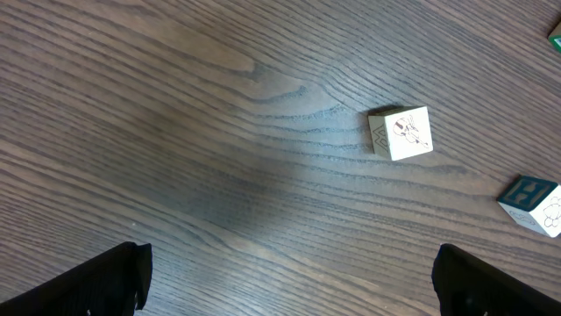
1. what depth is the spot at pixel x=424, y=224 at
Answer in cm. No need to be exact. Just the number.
23
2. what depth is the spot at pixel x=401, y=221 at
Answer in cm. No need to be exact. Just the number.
23
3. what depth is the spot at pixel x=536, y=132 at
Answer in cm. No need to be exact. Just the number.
23
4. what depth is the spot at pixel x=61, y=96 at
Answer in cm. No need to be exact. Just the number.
19
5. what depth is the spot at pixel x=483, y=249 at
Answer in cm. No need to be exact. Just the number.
24
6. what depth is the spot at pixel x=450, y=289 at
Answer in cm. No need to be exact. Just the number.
8
